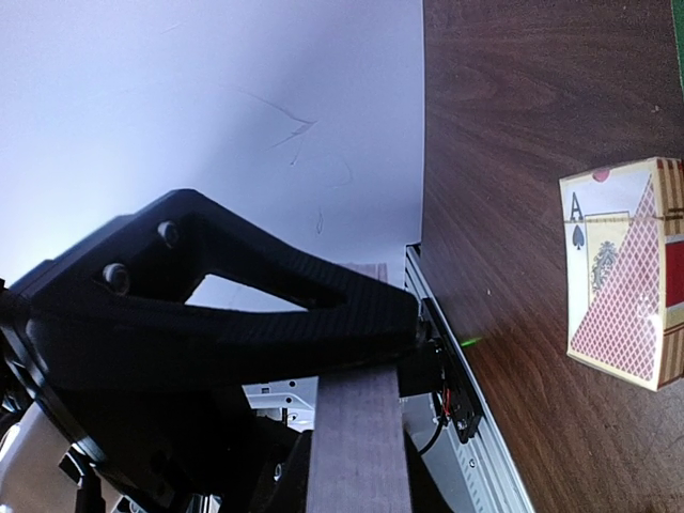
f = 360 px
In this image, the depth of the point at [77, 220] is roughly 20.1in.
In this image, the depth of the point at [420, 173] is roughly 20.3in.
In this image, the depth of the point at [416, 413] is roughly 23.7in.
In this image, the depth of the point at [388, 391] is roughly 3.0in.
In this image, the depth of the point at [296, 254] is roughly 3.3in.
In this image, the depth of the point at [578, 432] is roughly 6.8in.
